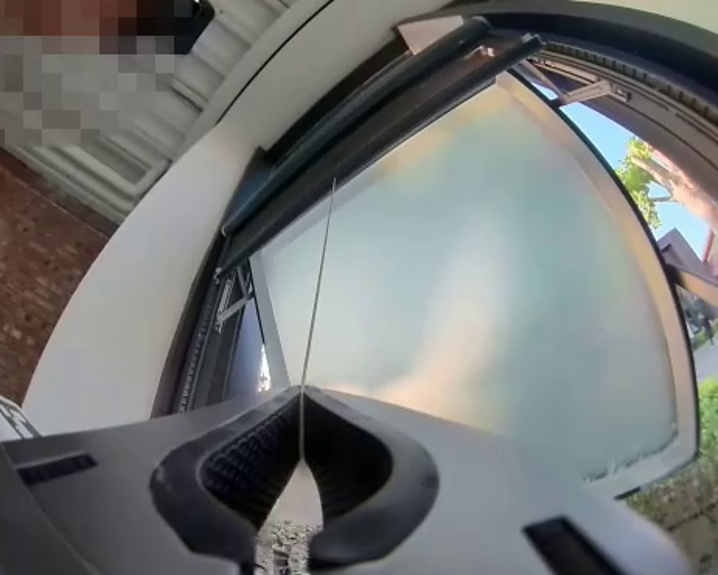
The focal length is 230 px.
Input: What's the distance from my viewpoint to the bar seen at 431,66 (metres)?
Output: 0.353 metres
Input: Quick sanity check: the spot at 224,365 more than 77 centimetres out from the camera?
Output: no
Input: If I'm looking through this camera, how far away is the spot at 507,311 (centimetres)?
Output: 37.9 centimetres
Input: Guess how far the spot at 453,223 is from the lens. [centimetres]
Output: 43.8 centimetres
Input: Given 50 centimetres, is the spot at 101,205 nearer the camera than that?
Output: no
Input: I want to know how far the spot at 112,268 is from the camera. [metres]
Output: 0.342 metres
